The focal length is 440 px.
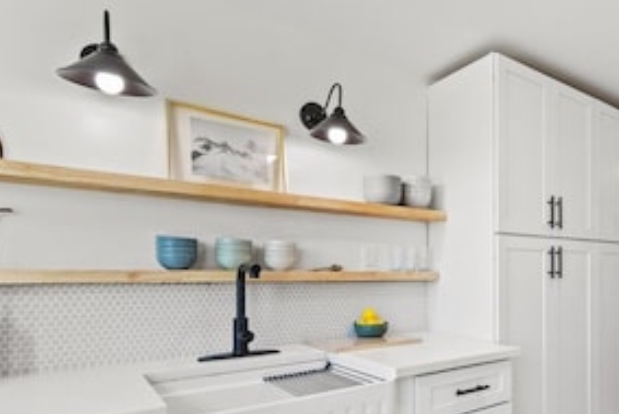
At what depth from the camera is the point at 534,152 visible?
6.51ft

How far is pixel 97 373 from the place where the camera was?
1.64 metres

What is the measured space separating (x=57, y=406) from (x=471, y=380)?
3.96ft

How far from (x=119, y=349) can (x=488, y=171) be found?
63.1 inches

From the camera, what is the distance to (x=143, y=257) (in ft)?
6.08

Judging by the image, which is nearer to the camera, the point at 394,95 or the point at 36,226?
the point at 36,226

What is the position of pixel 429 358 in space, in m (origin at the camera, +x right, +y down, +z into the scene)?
(0.45, 0.55, 1.49)

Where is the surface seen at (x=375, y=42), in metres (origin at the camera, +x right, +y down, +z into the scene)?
(0.37, -0.75, 2.19)

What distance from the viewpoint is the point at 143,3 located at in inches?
78.5

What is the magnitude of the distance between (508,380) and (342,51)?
66.1 inches

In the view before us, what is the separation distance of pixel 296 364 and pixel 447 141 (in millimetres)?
1307

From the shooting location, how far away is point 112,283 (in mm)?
1770

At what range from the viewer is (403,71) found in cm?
236

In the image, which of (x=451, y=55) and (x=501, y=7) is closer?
(x=501, y=7)

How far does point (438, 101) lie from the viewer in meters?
2.31

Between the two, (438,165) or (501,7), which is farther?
(438,165)

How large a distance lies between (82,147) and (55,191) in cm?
17

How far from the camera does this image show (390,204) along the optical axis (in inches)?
81.9

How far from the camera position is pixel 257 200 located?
1870 millimetres

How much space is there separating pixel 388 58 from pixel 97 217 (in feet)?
4.70

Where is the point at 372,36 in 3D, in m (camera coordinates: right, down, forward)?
(0.35, -0.76, 2.15)
